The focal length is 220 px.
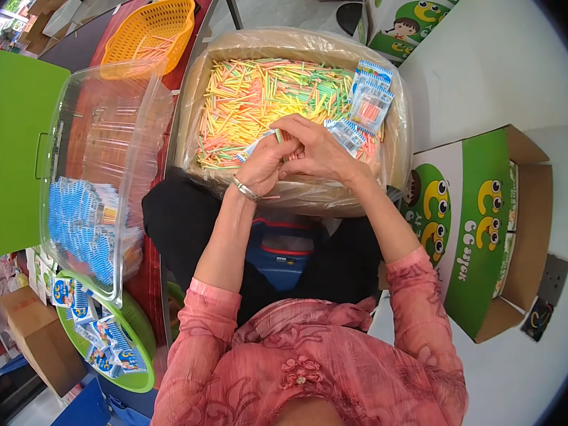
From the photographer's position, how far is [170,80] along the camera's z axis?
0.364 meters

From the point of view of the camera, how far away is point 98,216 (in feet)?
1.130

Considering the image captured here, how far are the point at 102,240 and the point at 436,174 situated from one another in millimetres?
664

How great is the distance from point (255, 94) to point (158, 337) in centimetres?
65.3

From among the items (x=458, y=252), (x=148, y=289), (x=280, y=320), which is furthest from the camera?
(x=148, y=289)

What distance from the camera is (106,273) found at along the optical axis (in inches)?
12.17

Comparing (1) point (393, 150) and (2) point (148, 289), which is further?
(2) point (148, 289)

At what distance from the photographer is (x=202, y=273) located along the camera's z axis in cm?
31.4

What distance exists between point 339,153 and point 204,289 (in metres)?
0.287

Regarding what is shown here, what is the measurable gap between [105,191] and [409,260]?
61.7 centimetres

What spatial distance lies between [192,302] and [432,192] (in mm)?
478

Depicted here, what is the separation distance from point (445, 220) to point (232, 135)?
0.447m

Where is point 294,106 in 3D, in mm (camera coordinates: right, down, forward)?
(25, -227, 432)

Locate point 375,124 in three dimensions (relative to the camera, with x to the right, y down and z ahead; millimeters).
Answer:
(195, -185, 406)

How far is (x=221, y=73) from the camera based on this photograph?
1.242ft

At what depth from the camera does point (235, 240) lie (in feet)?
1.063

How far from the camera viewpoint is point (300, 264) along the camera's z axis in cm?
58.5

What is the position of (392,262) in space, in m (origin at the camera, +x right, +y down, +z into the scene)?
(0.180, 0.082, 0.326)

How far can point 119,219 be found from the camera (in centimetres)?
27.7

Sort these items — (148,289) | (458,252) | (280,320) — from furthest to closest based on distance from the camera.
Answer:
(148,289)
(280,320)
(458,252)

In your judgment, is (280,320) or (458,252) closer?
(458,252)

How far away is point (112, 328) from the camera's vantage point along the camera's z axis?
288mm
